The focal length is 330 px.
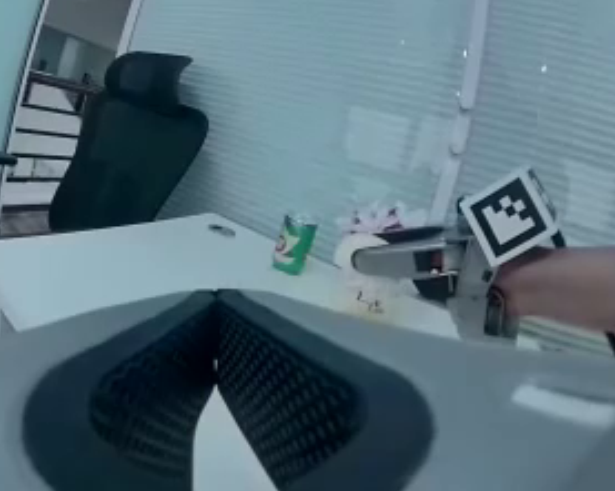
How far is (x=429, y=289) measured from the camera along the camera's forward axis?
374 mm

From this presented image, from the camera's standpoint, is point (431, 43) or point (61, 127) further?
point (61, 127)

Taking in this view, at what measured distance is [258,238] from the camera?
0.808 metres

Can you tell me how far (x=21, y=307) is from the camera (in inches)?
11.44

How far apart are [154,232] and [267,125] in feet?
1.396

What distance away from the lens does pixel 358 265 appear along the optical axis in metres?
0.366

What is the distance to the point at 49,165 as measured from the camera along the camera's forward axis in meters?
1.898

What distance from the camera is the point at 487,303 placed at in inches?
12.98

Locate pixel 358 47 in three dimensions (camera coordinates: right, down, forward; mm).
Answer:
(148, -470, 742)

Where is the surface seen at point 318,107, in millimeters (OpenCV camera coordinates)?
(39, -339, 804)

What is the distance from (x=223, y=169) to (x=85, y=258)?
548 millimetres

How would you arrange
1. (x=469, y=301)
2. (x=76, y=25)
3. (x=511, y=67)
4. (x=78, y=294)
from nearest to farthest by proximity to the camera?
(x=469, y=301) → (x=78, y=294) → (x=511, y=67) → (x=76, y=25)

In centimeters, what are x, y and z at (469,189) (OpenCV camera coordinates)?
(36.1, -10.5, 74.4)

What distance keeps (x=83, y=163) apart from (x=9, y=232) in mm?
1294

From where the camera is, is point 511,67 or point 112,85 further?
point 112,85

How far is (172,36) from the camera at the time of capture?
87.9 centimetres

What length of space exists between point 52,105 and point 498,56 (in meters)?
2.342

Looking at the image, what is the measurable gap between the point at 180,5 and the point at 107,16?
0.912 meters

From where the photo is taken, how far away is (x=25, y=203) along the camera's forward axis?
182.3 cm

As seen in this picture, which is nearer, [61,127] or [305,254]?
[305,254]

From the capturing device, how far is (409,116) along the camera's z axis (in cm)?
74.8

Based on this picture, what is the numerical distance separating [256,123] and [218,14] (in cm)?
38.3

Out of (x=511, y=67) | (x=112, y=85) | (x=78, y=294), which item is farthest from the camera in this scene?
(x=112, y=85)
